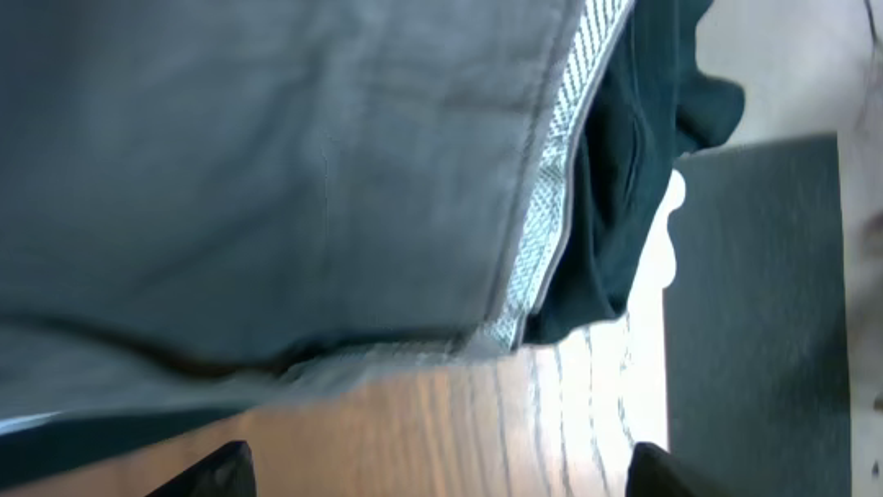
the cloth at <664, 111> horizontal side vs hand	right
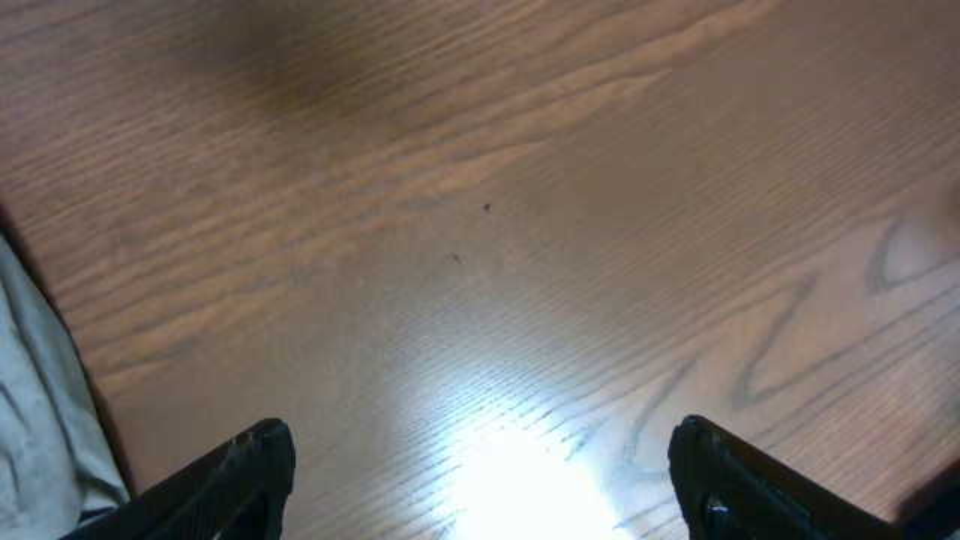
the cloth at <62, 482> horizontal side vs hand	left
